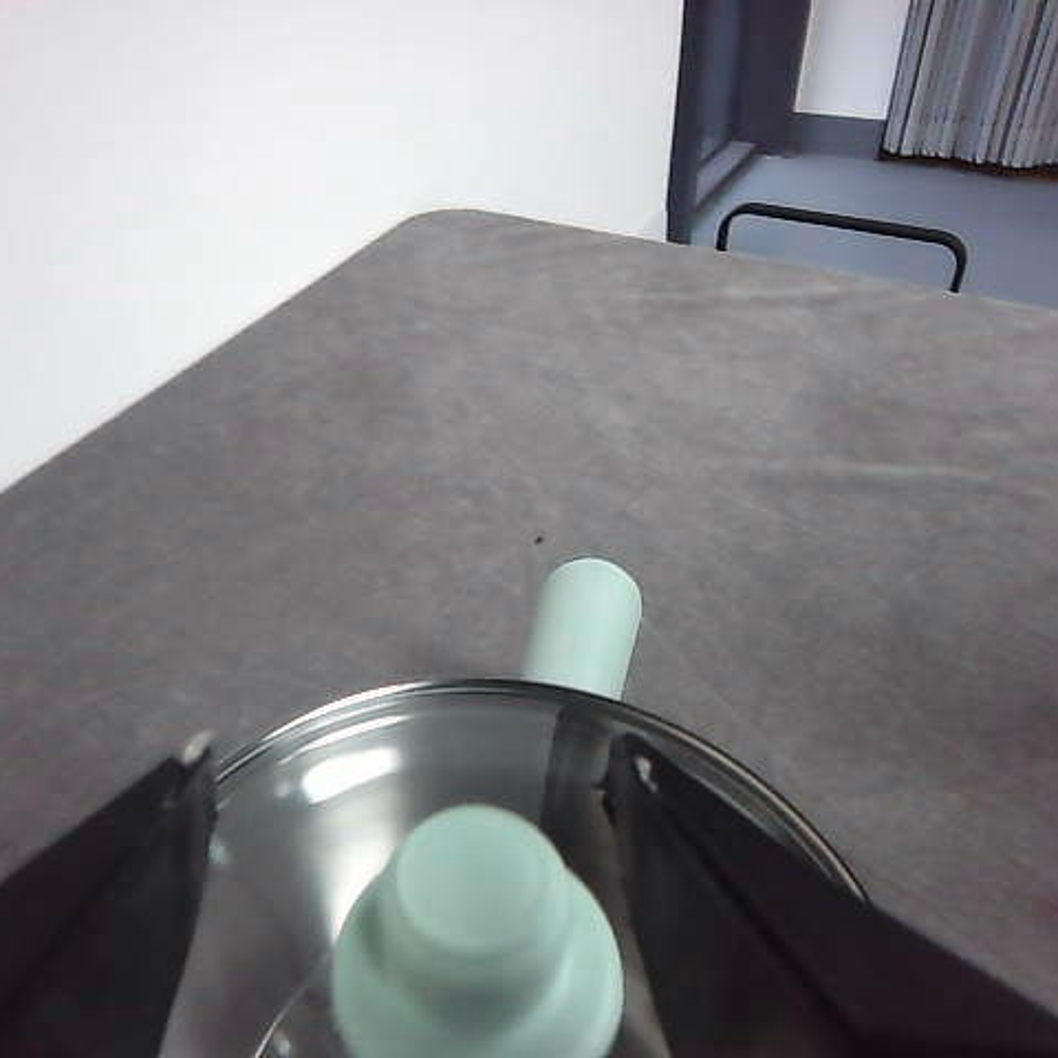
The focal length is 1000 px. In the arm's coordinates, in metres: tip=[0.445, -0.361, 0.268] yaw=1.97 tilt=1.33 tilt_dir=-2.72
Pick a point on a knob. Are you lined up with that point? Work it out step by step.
Knob: pixel (479, 929)
Going straight down, the gripper lands at: (467, 1032)
Error right in the picture ≈ 0.004 m
Error up in the picture ≈ 0.010 m
Picture right, in the arm's axes = (cos(yaw), sin(yaw)) = (cos(1.97), sin(1.97)) = (-0.389, 0.921)
Picture up, in the arm's axes = (-sin(yaw), cos(yaw)) = (-0.921, -0.389)
Move = error right × picture right + error up × picture up = 0.004 × (-0.389, 0.921) + 0.010 × (-0.921, -0.389) = (-0.011, 0.000) m
Target = tip + move = (0.445, -0.361) + (-0.011, 0.000) = (0.434, -0.361) m
Distance to move = √((-0.011)² + 0.000²) = 0.011 m
Lined up (within 0.02 m)? 0.011 < 0.02, so yes
